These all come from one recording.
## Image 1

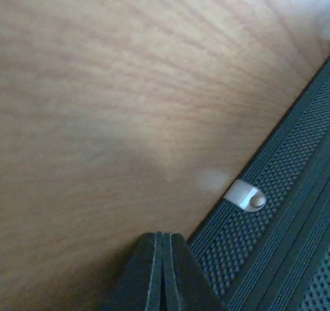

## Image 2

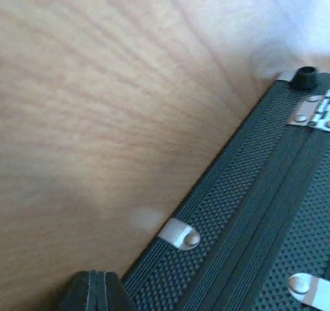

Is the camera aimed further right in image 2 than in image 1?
Yes

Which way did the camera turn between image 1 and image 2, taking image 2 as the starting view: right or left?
Left

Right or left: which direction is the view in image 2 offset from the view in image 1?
Right

